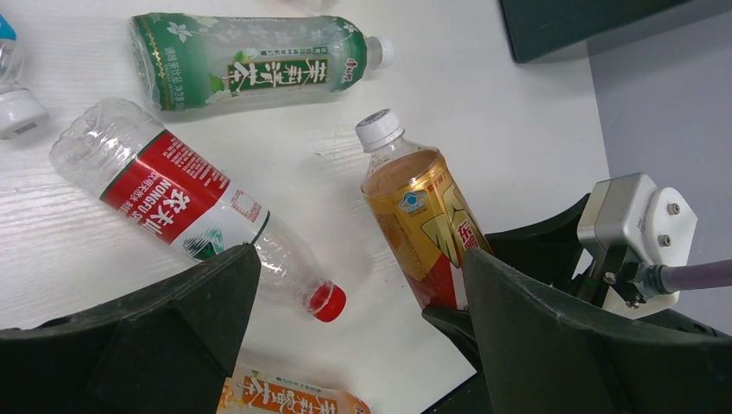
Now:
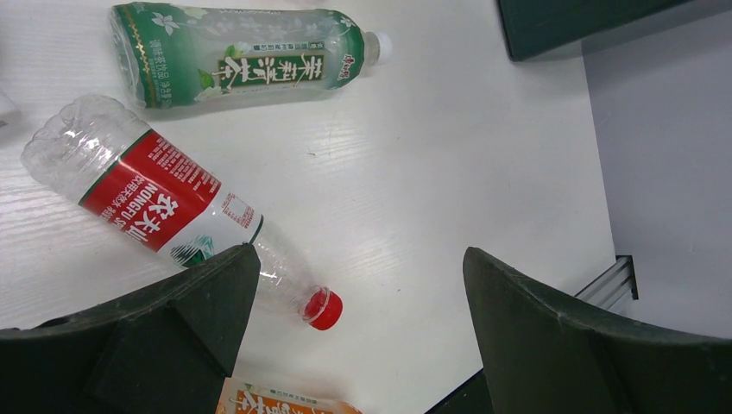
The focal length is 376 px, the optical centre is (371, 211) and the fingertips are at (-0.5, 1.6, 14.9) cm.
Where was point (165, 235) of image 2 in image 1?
[178, 228]
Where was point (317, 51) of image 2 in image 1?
[321, 55]
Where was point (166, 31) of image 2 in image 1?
[180, 39]
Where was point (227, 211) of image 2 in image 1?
[235, 206]
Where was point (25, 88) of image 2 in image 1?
[53, 93]
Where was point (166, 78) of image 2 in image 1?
[179, 83]
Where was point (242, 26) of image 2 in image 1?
[250, 33]
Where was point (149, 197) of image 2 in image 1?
[164, 192]
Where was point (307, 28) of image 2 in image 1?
[312, 33]
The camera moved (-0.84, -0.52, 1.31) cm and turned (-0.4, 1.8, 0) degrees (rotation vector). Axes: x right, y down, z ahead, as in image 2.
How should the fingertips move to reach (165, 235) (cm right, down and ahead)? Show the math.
Match in image 1: (178, 228)
Lens distortion: small
With the camera's turn undone = (178, 228) rotated by (0.4, -1.8, 0) degrees = (163, 226)
Parallax in y = 226 - 235 = -9 px, too small to triangulate
Estimated depth ≈ 22.4 cm
Right of the camera = (x - centre x) * depth / focal length = (165 - 371) * 22.4 / 376 = -12.3 cm
Down from the camera = (y - centre y) * depth / focal length = (235 - 211) * 22.4 / 376 = 1.4 cm
From the fingertips = (right, down, depth) - fingertips = (-12.3, 1.4, 22.4) - (-0.5, 1.6, 14.9) = (-11.8, -0.2, 7.5) cm
Between the fingers? no
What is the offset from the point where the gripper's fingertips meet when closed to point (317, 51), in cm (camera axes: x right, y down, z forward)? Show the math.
Match in image 1: (321, 55)
Lens distortion: small
With the camera's turn undone = (321, 55) rotated by (0.4, -1.8, 0) degrees = (309, 51)
Parallax in x = 309 - 317 = -8 px, too small to triangulate
Estimated depth ≈ 28.5 cm
Right of the camera = (x - centre x) * depth / focal length = (317 - 371) * 28.5 / 376 = -4.1 cm
Down from the camera = (y - centre y) * depth / focal length = (51 - 211) * 28.5 / 376 = -12.1 cm
From the fingertips = (right, down, depth) - fingertips = (-4.1, -12.1, 28.5) - (-0.5, 1.6, 14.9) = (-3.6, -13.7, 13.6) cm
Between the fingers? no
